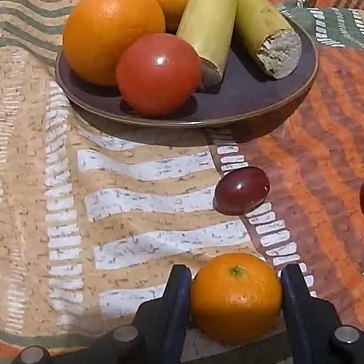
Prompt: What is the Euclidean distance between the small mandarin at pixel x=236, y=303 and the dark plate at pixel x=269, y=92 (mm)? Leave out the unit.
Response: 138

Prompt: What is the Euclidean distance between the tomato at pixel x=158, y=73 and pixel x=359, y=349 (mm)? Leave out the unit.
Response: 143

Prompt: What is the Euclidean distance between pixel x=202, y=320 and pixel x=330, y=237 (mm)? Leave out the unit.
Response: 77

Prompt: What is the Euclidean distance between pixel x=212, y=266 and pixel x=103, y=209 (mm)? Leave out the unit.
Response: 62

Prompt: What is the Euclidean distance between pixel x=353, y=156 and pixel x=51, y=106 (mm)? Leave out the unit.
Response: 184

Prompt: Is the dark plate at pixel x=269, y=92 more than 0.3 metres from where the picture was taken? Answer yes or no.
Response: no

